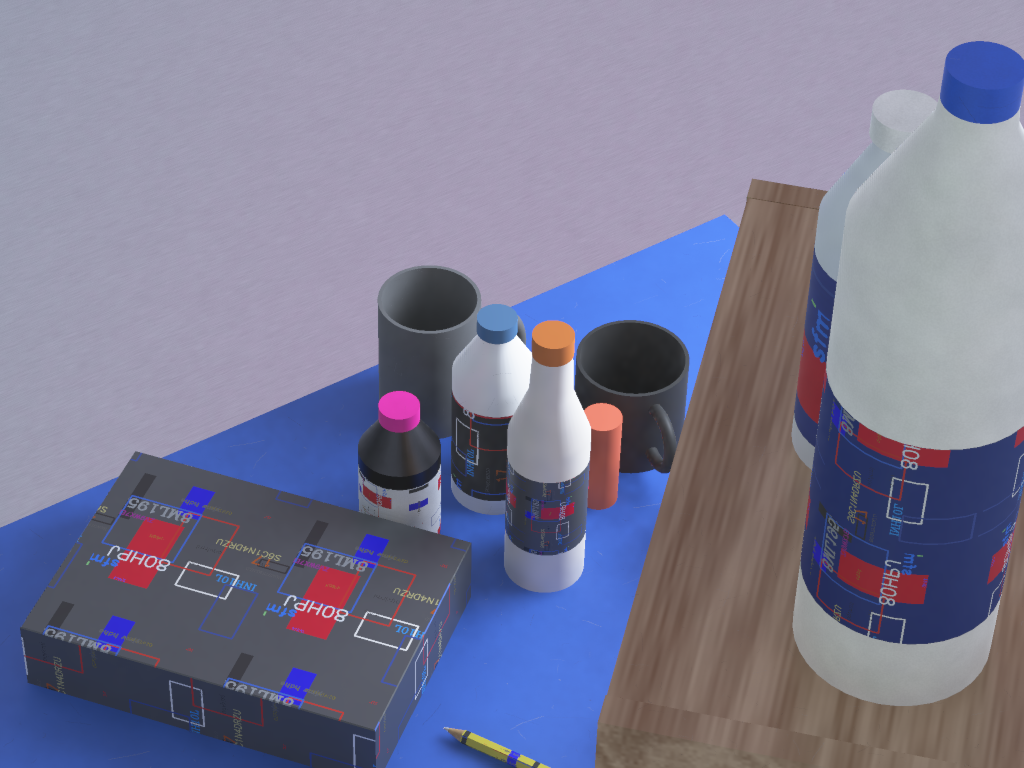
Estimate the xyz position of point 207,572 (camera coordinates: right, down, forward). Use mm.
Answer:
(-218, 135, 2040)

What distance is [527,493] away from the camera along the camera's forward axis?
204.9 cm

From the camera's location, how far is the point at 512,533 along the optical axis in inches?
82.28

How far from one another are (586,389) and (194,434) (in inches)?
42.78

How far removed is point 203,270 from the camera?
3.383 meters

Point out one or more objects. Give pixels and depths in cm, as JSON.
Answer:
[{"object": "mug", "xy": [426, 336], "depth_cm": 215.7}, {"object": "box", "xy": [249, 615], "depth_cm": 201.1}]

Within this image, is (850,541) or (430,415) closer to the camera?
(850,541)

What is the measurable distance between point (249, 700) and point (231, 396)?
4.219 ft

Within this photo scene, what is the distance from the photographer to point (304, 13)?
3.767m

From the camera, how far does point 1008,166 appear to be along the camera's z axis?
1.064 meters

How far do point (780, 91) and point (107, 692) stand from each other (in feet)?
6.122

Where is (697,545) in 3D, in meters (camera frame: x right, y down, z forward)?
(0.085, 0.074, 1.301)

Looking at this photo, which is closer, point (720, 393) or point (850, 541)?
point (850, 541)

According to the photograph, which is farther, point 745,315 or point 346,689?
point 346,689

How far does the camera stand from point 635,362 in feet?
7.359

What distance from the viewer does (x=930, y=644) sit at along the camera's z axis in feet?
3.960

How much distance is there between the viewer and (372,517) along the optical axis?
2.084 metres

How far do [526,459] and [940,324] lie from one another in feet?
3.145
